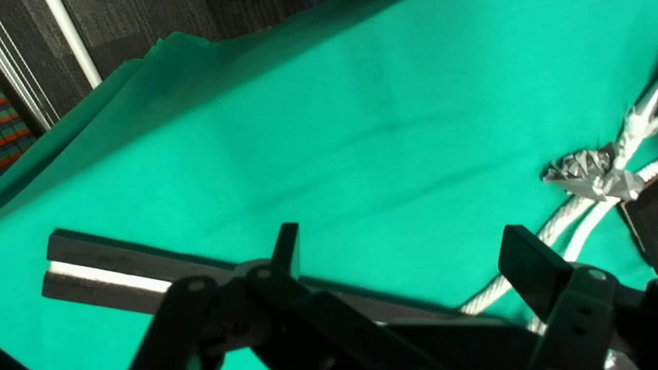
Input: Give me the range from the camera to the spot at <625, 71>. Measure in cm. Number only.
Output: 39.1
Input: Which object has the greater depth, the spot at <449, 265> or the spot at <127, 30>?
Output: spot at <127, 30>
Input: Is the spot at <111, 79> in front of the spot at <534, 182>, as seen from the camera? True or false?
Output: False.
